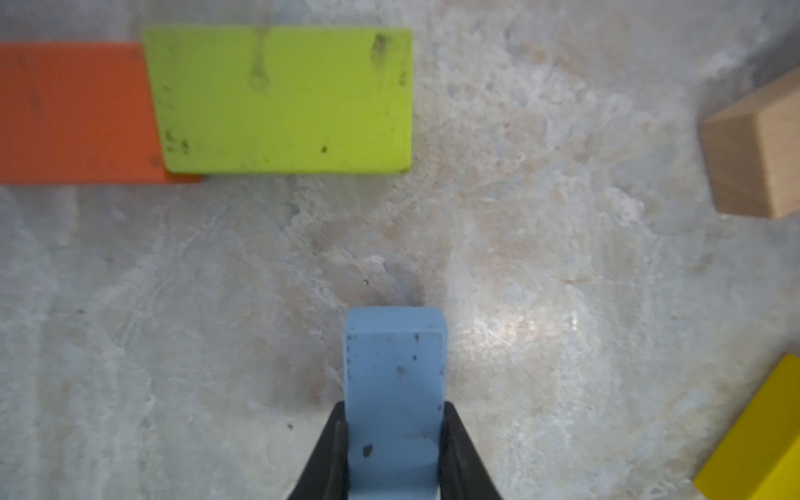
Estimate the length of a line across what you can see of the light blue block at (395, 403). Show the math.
True size ≈ 2.8 cm
Edges: (345, 403), (443, 403)
Size in pixels = 443 − 345 = 98 px
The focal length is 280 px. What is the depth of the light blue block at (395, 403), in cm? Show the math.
Distance from the camera = focal length × true size / size in pixels = 280 × 2.8 / 98 = 8.0 cm
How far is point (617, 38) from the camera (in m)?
0.078
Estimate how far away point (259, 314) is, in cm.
9.5
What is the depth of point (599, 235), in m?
0.091
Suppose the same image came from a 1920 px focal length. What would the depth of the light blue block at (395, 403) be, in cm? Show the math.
Distance from the camera = focal length × true size / size in pixels = 1920 × 2.8 / 98 = 54.9 cm
